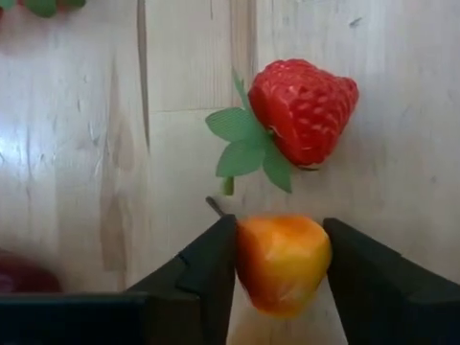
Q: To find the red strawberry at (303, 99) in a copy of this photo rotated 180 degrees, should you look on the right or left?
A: Left
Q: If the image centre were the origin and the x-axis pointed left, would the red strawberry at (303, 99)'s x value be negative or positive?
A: Negative
